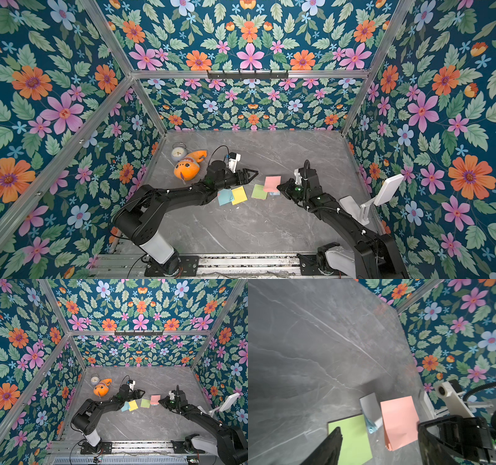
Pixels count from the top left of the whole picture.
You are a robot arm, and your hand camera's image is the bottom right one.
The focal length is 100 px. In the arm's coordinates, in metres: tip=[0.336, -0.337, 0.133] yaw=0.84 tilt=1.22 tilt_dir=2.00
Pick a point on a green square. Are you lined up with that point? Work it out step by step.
Green square: pixel (350, 436)
Where the gripper would land if it went straight down: (326, 436)
Gap right in the picture: about 0.045 m
Gap up in the picture: about 0.002 m
Picture right, in the arm's axes = (cos(yaw), sin(yaw)) = (cos(0.84), sin(0.84)) = (0.667, 0.745)
Picture up, in the arm's axes = (-sin(yaw), cos(yaw)) = (-0.745, 0.667)
Move = gap right * picture right + gap up * picture up = 0.045 * (0.667, 0.745) + 0.002 * (-0.745, 0.667) = (0.029, 0.035) m
Target = tip + move = (0.336, -0.337) + (0.029, 0.035) = (0.365, -0.302) m
Distance to move = sqrt(0.029^2 + 0.035^2) = 0.045 m
Lined up (within 0.02 m)? 0.045 >= 0.02, so no
